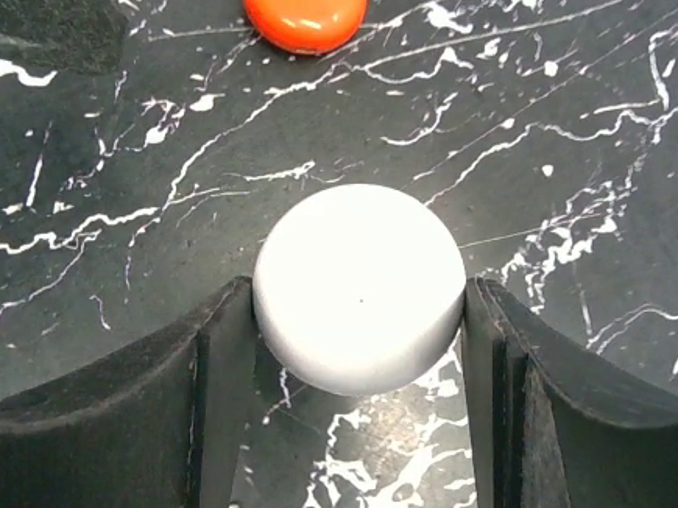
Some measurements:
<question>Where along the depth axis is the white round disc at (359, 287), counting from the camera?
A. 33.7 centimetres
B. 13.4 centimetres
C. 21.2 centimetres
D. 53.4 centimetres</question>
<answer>B. 13.4 centimetres</answer>
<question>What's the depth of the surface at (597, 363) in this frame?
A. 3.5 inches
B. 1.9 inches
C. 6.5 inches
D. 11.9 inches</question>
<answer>A. 3.5 inches</answer>
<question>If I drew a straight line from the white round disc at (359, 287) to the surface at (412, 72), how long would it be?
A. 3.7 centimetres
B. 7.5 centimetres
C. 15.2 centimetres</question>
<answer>C. 15.2 centimetres</answer>
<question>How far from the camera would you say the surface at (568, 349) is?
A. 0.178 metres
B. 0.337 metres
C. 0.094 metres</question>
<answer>C. 0.094 metres</answer>
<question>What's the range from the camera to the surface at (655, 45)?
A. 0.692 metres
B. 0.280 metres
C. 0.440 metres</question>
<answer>B. 0.280 metres</answer>
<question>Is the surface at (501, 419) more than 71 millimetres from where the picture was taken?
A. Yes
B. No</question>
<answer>A. Yes</answer>
